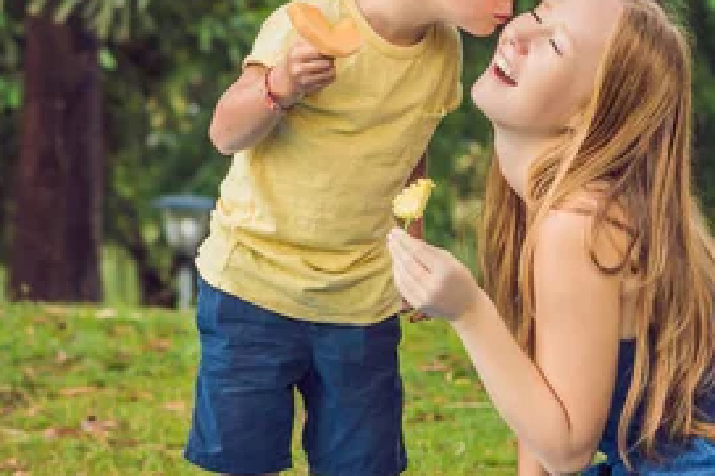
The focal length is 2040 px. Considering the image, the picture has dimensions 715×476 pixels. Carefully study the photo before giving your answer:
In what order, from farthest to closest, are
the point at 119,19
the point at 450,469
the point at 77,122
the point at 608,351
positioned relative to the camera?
the point at 119,19
the point at 77,122
the point at 450,469
the point at 608,351

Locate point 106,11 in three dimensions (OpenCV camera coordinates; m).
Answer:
(-0.94, -0.85, 7.74)

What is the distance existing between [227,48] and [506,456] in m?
9.94

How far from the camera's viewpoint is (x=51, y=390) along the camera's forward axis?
272 inches

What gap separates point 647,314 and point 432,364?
4.33 meters

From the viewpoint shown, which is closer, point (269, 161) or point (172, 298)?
point (269, 161)

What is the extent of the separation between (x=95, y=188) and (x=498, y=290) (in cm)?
744

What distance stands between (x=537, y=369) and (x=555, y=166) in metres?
0.33

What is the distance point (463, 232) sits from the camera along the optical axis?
1560 centimetres

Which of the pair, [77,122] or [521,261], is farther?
[77,122]

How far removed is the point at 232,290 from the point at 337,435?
0.31 meters

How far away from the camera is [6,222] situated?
17490 mm

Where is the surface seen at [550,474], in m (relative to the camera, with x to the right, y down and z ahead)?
(0.31, 0.39, 3.31)

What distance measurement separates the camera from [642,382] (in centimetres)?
315

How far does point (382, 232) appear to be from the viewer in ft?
11.4

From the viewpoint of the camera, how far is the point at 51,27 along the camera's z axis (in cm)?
1034

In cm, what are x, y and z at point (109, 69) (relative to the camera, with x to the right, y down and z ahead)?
(-187, -127, 1545)

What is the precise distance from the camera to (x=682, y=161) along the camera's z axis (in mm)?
3221

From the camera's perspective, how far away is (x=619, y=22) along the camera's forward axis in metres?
3.17

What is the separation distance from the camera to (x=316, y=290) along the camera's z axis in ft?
11.2

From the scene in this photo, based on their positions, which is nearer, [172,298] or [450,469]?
[450,469]

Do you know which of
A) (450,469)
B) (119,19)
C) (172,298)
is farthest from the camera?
(172,298)

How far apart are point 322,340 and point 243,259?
19 cm
